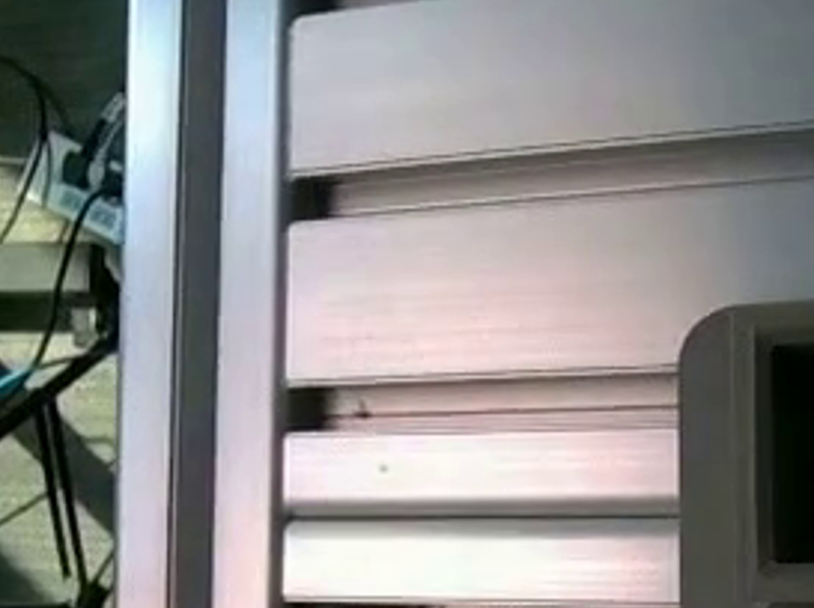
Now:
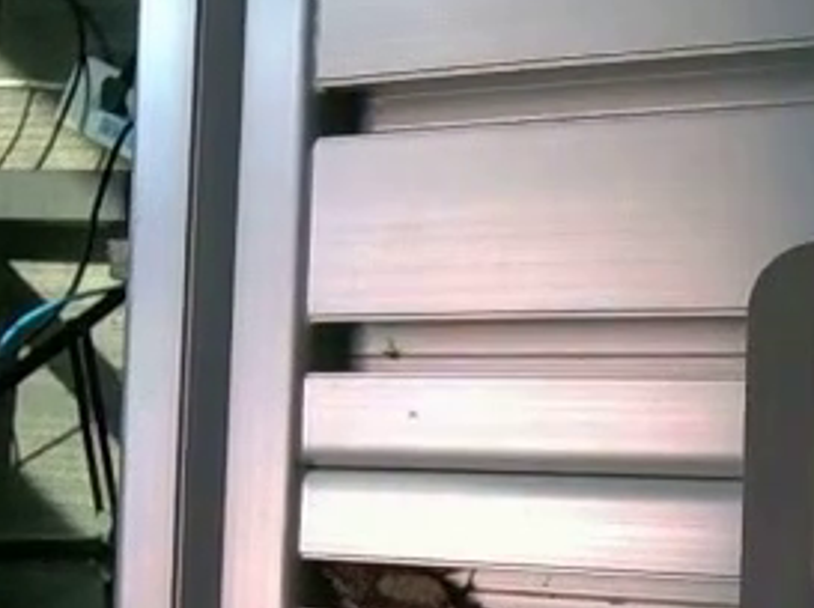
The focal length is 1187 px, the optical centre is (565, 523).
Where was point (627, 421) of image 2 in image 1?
[575, 468]
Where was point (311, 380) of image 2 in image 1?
[290, 439]
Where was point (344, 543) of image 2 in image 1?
[324, 587]
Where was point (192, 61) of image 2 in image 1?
[175, 156]
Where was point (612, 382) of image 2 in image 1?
[561, 434]
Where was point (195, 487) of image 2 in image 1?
[184, 539]
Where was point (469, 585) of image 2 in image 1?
out of view
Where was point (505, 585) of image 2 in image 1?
out of view
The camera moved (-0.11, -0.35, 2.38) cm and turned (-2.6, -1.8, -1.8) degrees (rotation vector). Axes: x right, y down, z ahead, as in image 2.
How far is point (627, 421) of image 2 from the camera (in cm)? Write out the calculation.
In image 1: (575, 468)
Lens distortion: small
With the camera's turn undone = (575, 468) rotated by (2.6, 1.8, 1.8) degrees = (615, 415)
Parallax in x = 615 − 627 = -12 px
Pixels from centre = 615 − 565 = 50 px
Depth = (focal length × move right − pixels from centre × move ahead) / parallax = (1187 × (-0.11) − 50 × 2.38) / (-12) = (-130.57 − 119) / (-12) = -249.57 / (-12) = 20.8 cm
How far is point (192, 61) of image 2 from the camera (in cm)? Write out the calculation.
In image 1: (175, 156)
Lens distortion: small
With the camera's turn undone = (175, 156) rotated by (2.6, 1.8, 1.8) degrees = (223, 88)
Parallax in x = 223 − 192 = 31 px
Pixels from centre = 223 − 565 = -342 px
Depth = (focal length × move right − pixels from centre × move ahead) / parallax = (1187 × (-0.11) − (-342) × 2.38) / 31 = (-130.57 − (-813.96)) / 31 = 683.39 / 31 = 22.0 cm
